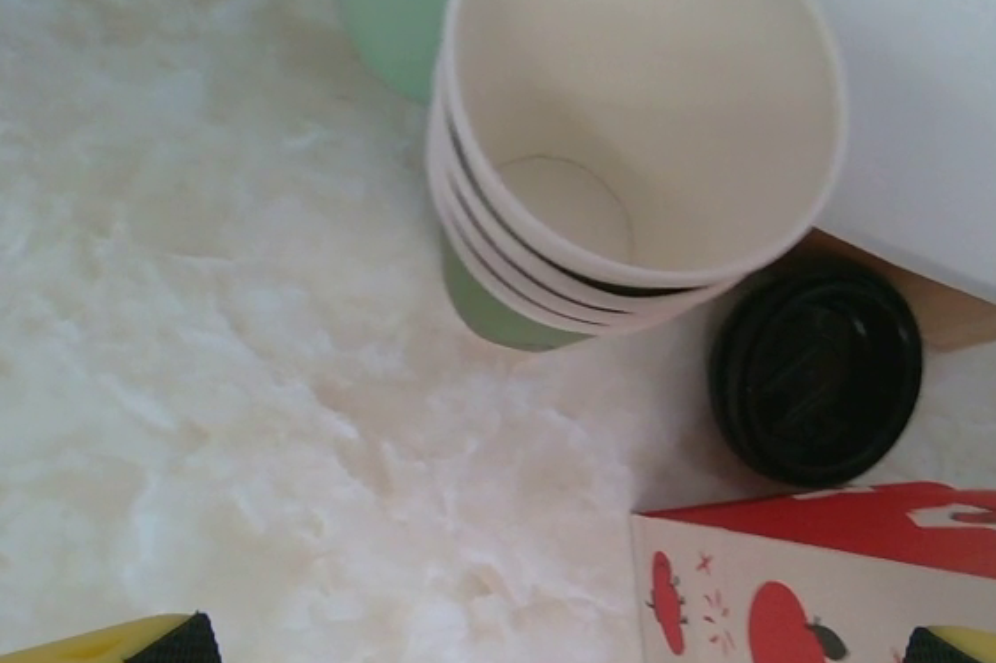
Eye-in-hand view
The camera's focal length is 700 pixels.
Find the distance between the loose lid seen at 817,369 and the white box seen at 957,94. Tell me briefly. About 14 centimeters apart.
What depth does the camera see the bag seen at 800,662 at? Tell me briefly. 18 centimeters, roughly.
How broad is the loose lid seen at 817,369? Tell me briefly. Maybe 9 centimeters.
